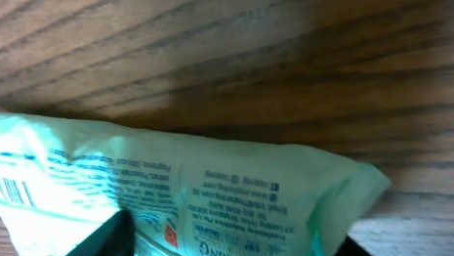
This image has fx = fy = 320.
Q: For the barcode located at column 11, row 187, what's the left/right correction for the gripper? A rough figure will do.
A: Left by 3 inches
Q: how far is the pale green printed packet located at column 245, row 209 away from the gripper tips
A rough figure will do.
A: Approx. 1 inch
Q: Tell me the distance from the camera to the barcode located at column 11, row 187. A rough figure will do.
A: Approx. 4 inches
